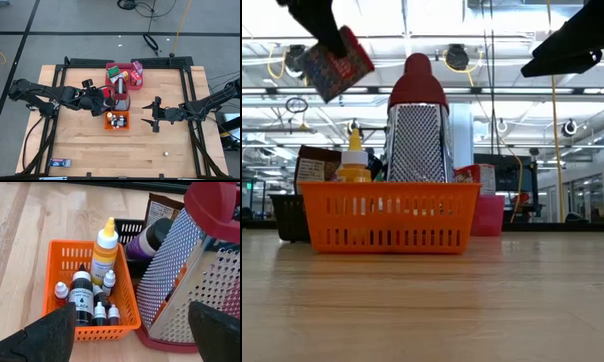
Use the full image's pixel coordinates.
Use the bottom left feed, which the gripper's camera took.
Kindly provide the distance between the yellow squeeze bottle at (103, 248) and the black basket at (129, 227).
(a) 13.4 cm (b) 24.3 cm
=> (a) 13.4 cm
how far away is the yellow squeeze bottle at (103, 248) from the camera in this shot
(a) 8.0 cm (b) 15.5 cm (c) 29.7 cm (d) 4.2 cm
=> (c) 29.7 cm
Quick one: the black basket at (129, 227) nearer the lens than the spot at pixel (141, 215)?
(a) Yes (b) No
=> (a) Yes
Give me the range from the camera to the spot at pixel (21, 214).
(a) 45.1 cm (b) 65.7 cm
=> (a) 45.1 cm
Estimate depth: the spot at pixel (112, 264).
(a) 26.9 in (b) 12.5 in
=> (b) 12.5 in
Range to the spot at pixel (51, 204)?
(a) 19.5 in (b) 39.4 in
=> (a) 19.5 in
